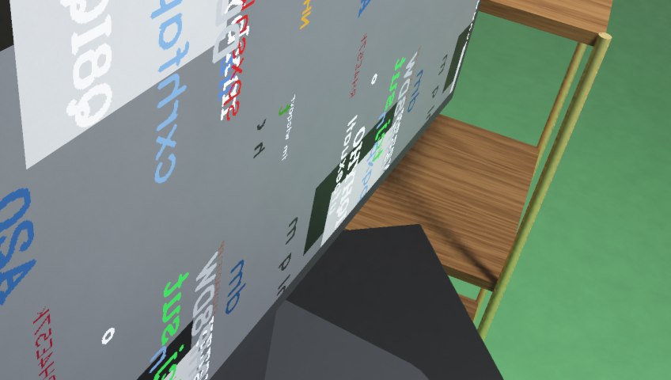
- straight-line distance the spot at column 403, row 172 to the spot at column 503, row 124 (cm): 142.1
- which farther the spot at column 388, row 164 vs the spot at column 293, row 274: spot at column 388, row 164
- farther of the spot at column 316, row 374 and the spot at column 403, row 172: spot at column 403, row 172
- range the spot at column 406, row 366 to the spot at column 388, row 164 (cm): 13.6
